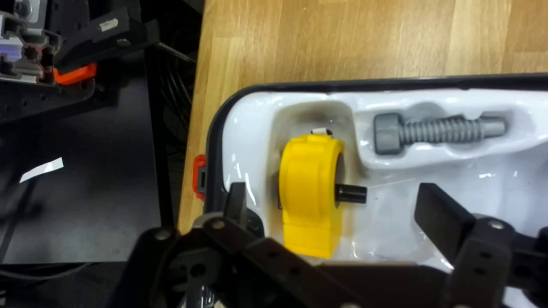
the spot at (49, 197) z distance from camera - 28.3 centimeters.
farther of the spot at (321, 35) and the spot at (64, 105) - The spot at (64, 105).
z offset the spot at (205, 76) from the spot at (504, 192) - 8.3 centimeters.
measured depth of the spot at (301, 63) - 20.7 centimeters.
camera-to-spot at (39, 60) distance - 24.9 centimeters.
